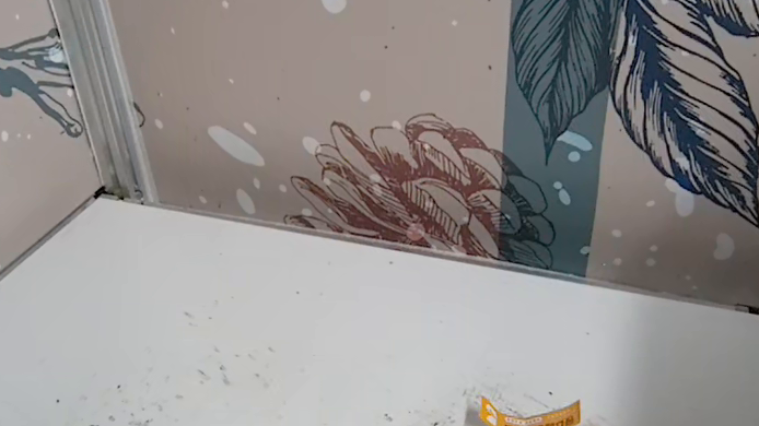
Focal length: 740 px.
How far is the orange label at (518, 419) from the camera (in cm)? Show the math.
Physical size ≈ 6.7 cm
Endpoints: (482, 418), (580, 421)
Size in the image = √((580 - 482)² + (421 - 418)²) = 98 px
Depth = focal length × physical size / size in the image = 740 × 6.7 / 98 = 50.6 cm
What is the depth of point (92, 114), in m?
0.781
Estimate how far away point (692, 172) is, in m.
0.613
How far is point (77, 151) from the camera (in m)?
0.781
